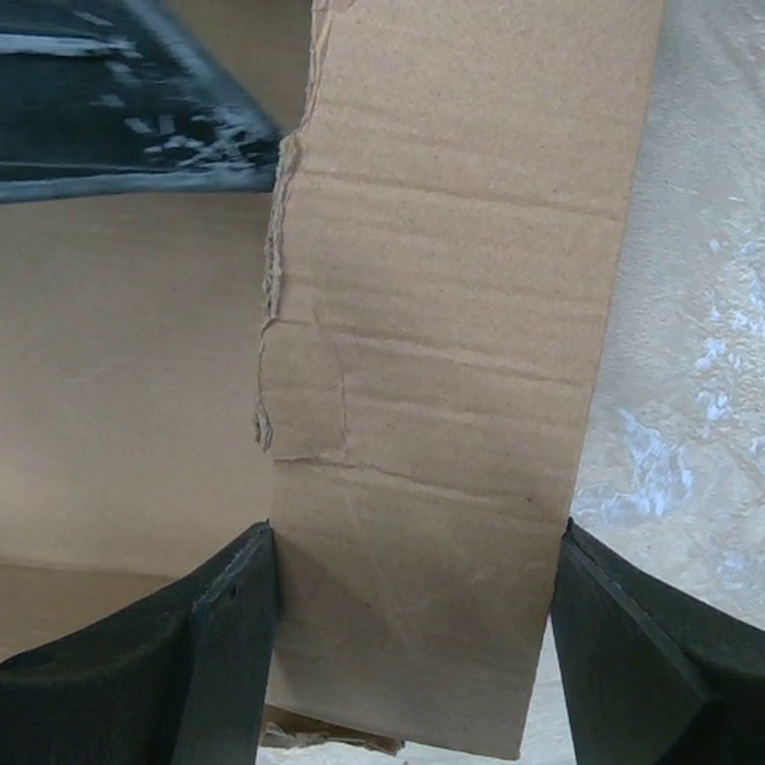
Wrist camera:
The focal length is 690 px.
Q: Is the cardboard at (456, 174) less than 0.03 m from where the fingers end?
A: No.
